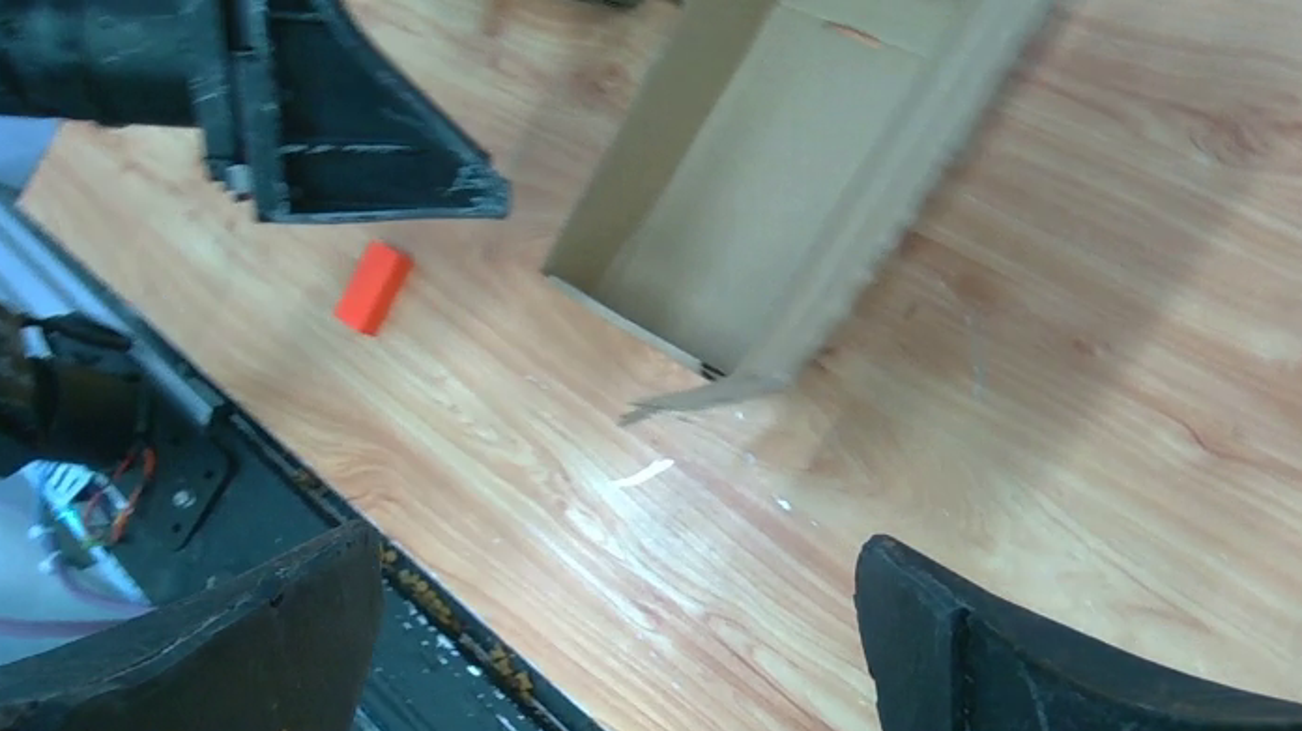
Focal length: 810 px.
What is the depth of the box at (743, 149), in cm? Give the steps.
True size ≈ 14.9 cm
Edge pixels: (644, 84), (892, 248)
Size in pixels = sqrt((892 - 644)^2 + (248 - 84)^2) = 297 px
Distance from the camera = focal length * true size / size in pixels = 810 * 14.9 / 297 = 40.6 cm
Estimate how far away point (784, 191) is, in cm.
38.6
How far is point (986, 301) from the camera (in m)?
0.346
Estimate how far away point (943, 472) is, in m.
0.343
